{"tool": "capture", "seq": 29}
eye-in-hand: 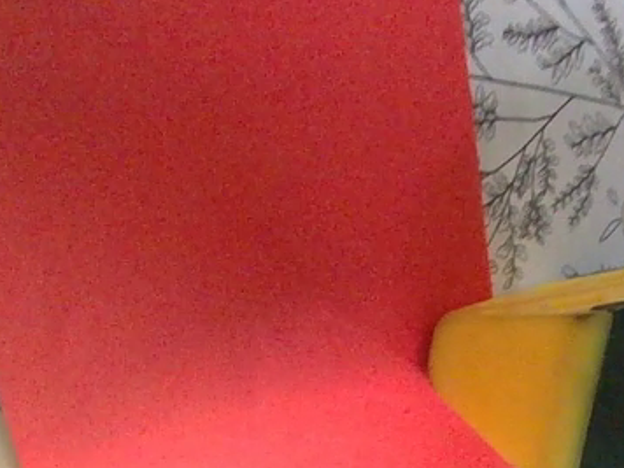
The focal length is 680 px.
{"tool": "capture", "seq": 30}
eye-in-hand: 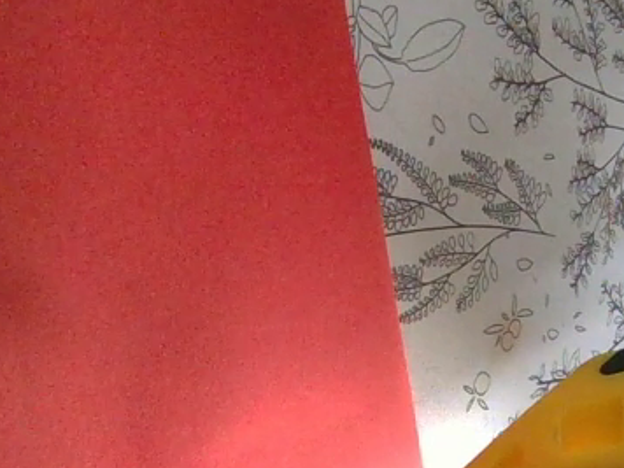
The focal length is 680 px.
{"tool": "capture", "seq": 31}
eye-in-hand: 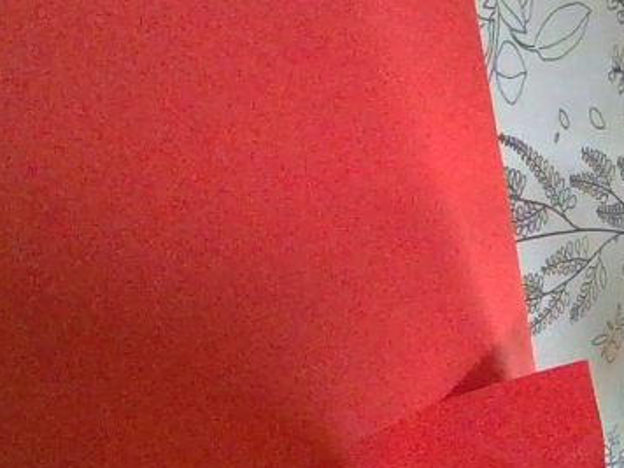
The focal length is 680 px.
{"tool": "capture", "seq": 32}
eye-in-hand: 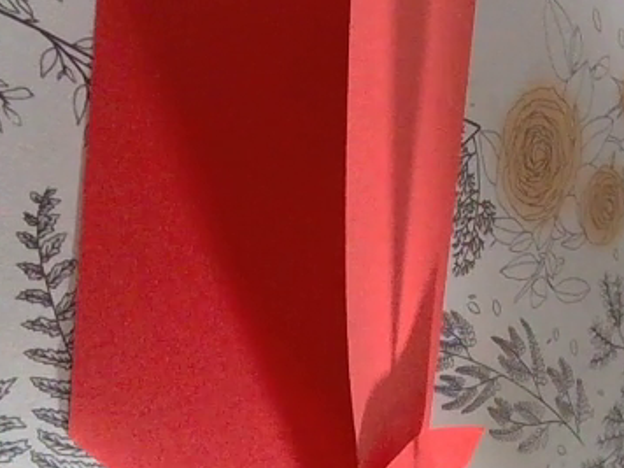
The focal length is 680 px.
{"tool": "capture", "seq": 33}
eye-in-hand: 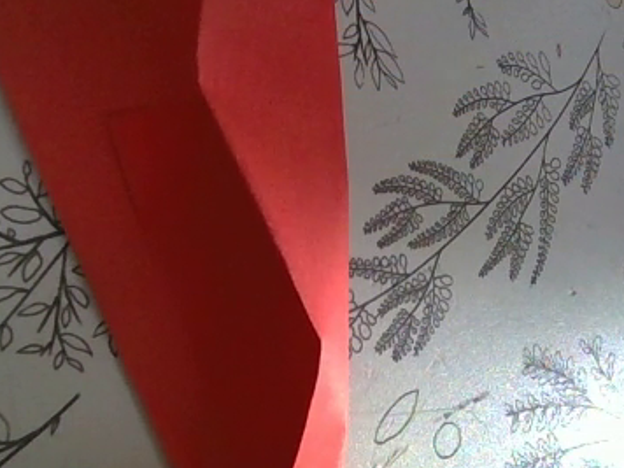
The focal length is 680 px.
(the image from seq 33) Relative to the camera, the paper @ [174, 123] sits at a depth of 9 cm.
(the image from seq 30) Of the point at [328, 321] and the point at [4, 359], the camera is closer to the point at [4, 359].
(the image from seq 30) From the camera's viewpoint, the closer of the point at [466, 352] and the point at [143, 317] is the point at [143, 317].
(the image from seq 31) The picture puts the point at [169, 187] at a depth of 7 cm.
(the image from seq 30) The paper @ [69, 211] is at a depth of 9 cm.
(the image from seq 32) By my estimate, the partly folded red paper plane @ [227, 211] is 14 cm from the camera.
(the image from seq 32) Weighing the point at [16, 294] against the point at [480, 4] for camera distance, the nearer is the point at [16, 294].
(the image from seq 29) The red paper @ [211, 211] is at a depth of 12 cm.
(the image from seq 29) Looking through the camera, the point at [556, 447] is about 11 cm away.
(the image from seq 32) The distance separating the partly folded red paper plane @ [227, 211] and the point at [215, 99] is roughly 2 cm.
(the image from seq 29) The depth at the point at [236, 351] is 12 cm.
